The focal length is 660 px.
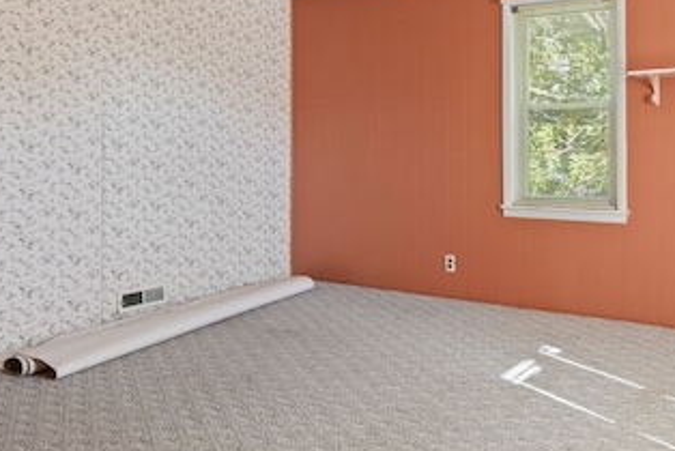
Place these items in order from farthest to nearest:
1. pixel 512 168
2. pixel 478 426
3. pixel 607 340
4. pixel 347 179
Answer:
pixel 347 179
pixel 512 168
pixel 607 340
pixel 478 426

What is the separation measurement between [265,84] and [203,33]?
709mm

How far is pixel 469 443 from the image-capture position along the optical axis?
2656mm

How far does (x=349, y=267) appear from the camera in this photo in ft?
18.2

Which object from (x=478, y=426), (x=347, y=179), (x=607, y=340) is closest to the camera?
(x=478, y=426)

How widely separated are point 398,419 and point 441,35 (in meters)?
2.94

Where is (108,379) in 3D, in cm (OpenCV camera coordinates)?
(-111, 75, 366)

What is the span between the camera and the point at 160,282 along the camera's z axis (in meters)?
4.92

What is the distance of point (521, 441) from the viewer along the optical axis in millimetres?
2636

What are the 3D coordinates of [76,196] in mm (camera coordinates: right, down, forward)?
(-1561, -201, 4389)

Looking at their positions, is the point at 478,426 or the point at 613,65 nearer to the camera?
the point at 478,426

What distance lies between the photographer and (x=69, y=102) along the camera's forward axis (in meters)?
4.29

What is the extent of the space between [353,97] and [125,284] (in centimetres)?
215

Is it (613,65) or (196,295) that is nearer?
(613,65)

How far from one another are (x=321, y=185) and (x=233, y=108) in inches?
37.6

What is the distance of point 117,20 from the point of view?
14.6 feet

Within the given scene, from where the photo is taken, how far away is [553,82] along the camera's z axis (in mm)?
4321

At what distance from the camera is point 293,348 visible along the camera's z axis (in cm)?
402

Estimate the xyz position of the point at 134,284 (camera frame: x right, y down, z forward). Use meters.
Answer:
(-1.31, 0.37, 4.75)

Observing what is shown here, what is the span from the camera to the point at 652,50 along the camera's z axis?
3.81 meters

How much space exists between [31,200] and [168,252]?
1.02 m

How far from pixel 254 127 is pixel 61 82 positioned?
1.59 meters

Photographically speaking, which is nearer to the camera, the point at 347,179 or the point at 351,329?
the point at 351,329
